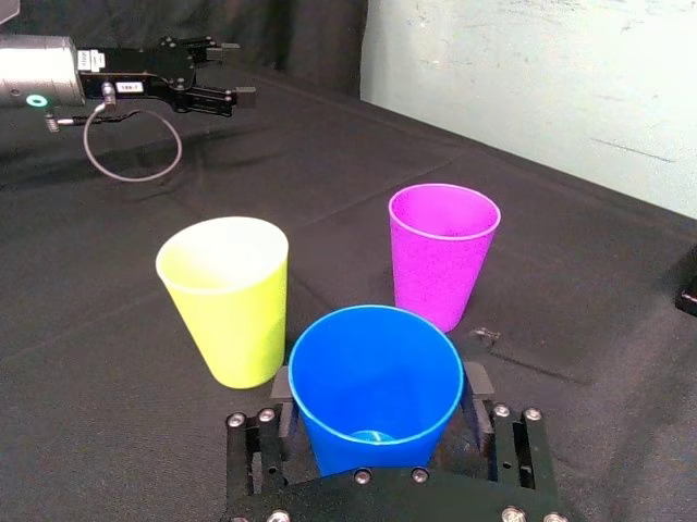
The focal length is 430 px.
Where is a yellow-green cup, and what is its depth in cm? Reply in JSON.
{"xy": [224, 299], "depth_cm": 19.2}
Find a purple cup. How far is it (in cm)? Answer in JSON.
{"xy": [440, 255], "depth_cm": 22.8}
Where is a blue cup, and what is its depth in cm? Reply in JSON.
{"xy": [377, 380], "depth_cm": 19.5}
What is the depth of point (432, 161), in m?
0.496
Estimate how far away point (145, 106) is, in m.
0.637
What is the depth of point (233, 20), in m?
0.811
